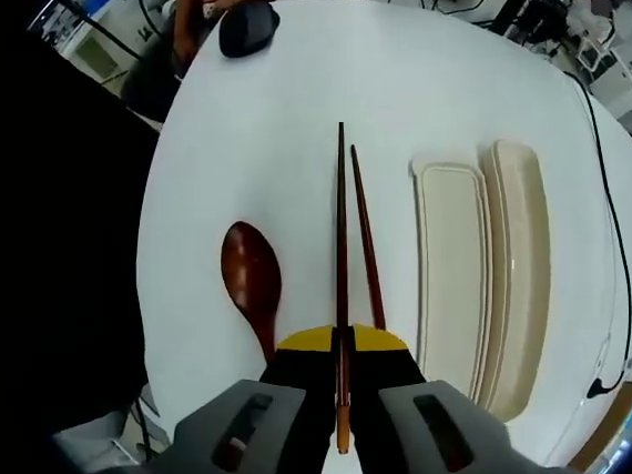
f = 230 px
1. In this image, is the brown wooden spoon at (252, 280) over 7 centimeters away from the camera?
Yes.
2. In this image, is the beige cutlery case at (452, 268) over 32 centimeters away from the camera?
No.
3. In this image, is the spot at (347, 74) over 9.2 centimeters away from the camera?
Yes.
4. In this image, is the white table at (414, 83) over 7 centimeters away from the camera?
Yes.
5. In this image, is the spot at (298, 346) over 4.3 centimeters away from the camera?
Yes.
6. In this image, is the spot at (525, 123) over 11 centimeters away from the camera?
Yes.
